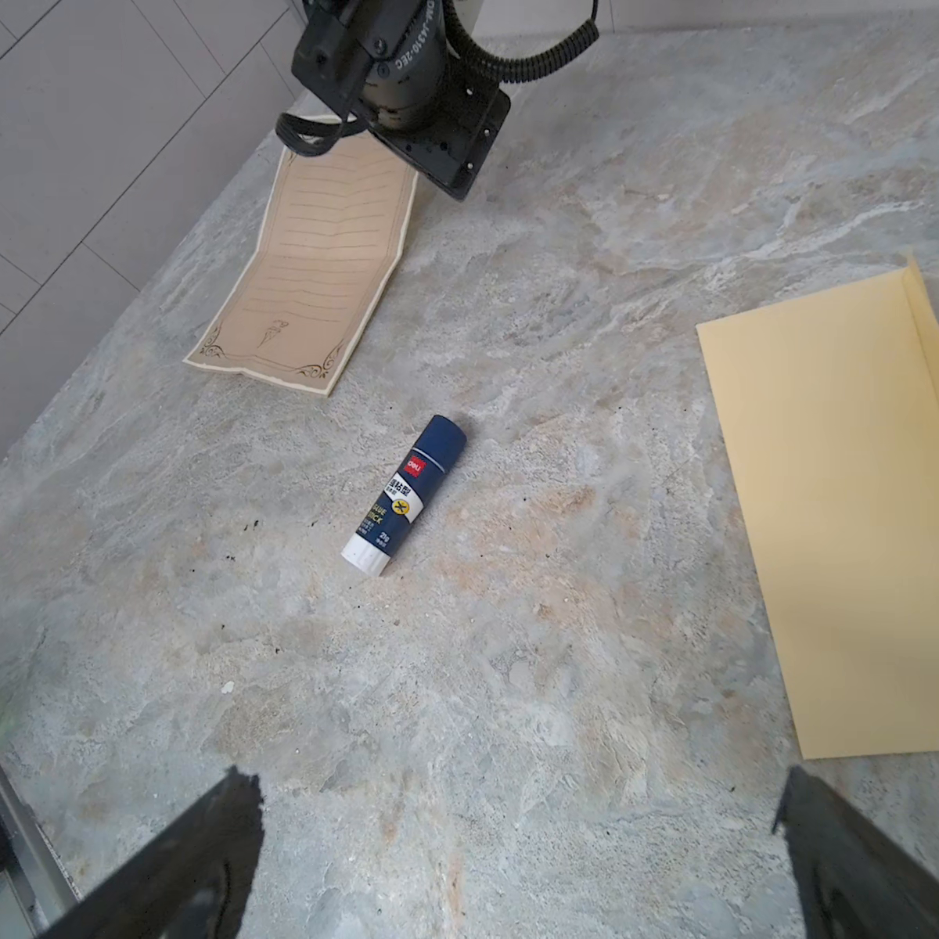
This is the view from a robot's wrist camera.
- Should the operator aim the camera further right or left to frame the plain yellow-tan paper envelope in the middle?
A: right
B: left
- A
- Should a hand pushing the plain yellow-tan paper envelope toward the gripper rest on its right side, camera's view?
A: yes
B: no
- A
